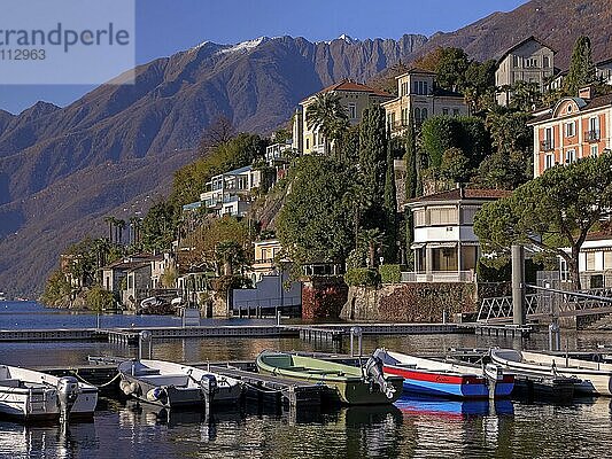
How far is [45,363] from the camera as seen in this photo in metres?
52.2

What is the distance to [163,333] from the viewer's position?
2763 inches

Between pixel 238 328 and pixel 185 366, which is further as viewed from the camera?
pixel 238 328

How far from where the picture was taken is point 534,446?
30934mm

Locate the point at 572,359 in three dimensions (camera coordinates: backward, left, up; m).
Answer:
(-42.75, -9.92, -4.85)

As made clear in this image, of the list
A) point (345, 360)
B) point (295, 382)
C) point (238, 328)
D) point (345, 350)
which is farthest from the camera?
point (238, 328)

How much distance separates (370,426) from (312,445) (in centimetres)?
372

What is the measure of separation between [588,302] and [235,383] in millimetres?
41845

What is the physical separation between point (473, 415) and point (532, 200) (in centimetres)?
3820

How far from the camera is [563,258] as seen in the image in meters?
79.7

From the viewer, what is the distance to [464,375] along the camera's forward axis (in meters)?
39.1

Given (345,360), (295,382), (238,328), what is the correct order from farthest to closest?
(238,328), (345,360), (295,382)

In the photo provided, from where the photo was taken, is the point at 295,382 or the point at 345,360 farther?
the point at 345,360

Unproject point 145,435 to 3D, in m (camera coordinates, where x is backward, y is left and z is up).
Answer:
(-32.47, 4.55, -5.83)

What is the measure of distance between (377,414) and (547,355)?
35.6ft

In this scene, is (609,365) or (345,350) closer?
(609,365)

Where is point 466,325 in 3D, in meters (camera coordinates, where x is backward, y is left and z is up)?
(-72.12, -10.10, -6.02)

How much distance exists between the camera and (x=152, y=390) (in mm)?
37096

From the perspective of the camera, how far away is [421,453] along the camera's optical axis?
2973 centimetres

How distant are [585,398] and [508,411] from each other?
162 inches

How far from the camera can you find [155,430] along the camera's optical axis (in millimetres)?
33252

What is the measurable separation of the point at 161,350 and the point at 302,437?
2955 centimetres

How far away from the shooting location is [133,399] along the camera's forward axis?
39.3m
